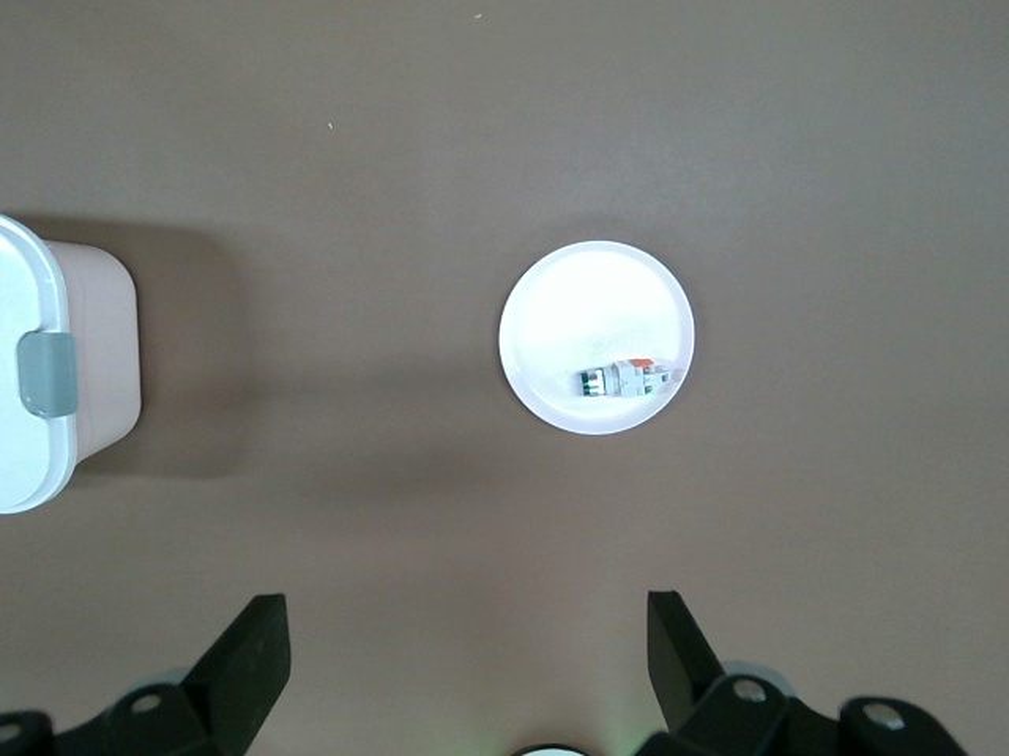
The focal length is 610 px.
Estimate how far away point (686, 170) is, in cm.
56.8
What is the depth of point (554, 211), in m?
0.578
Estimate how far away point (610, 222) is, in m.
0.579
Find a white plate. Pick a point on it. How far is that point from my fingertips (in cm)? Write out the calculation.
Where the fingertips would meet: at (467, 602), depth ≈ 16.4 cm
White plate: at (596, 303), depth ≈ 58.9 cm
Forward = object depth - fingertip depth = 58.9 - 16.4 = 42.5 cm
Right of the fingertips ≈ 9.6 cm
Down from the fingertips ≈ -13.4 cm
Total distance = √(forward² + right² + down²) = √(42.5² + 9.6² + (-13.4)²) = 45.6 cm
